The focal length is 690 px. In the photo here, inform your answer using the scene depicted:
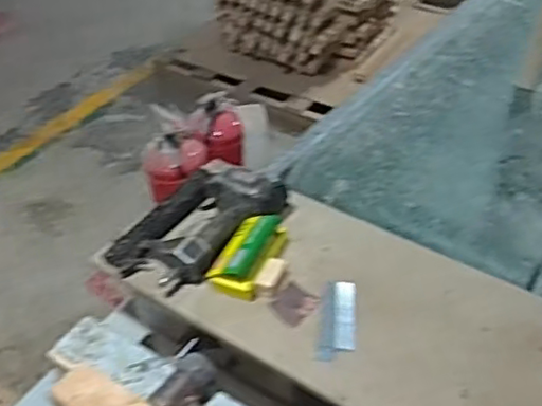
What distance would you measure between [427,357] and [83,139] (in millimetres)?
2079

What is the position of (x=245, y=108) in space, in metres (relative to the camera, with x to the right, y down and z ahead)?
(-0.067, -0.248, 1.821)

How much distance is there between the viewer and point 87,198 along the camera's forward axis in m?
2.407

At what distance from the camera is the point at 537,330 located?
828mm

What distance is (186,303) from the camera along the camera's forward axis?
91.1 centimetres

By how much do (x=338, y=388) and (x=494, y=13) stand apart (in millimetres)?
1241

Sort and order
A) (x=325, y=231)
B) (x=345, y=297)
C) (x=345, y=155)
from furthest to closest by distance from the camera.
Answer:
(x=345, y=155) → (x=325, y=231) → (x=345, y=297)

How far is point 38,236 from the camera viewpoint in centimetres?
217.2

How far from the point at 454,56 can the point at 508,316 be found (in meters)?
0.892

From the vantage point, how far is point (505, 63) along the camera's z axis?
1.554m

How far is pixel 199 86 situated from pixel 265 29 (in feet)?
1.287

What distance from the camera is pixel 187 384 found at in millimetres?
785

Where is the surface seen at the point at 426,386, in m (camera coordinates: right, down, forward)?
(0.182, 0.215, 0.791)

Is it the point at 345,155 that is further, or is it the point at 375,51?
the point at 375,51

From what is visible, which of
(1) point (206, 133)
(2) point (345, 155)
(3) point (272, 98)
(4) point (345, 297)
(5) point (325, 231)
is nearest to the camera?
(4) point (345, 297)

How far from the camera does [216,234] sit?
3.092ft

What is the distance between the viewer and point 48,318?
6.486 ft

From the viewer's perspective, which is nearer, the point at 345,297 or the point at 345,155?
the point at 345,297

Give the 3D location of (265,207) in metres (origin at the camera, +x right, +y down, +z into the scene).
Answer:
(-0.008, 0.007, 1.005)

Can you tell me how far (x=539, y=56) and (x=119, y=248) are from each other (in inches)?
38.43

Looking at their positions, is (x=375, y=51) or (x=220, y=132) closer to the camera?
(x=220, y=132)

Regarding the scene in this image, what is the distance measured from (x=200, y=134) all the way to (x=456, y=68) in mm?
634

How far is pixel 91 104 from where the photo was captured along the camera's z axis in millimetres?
2873
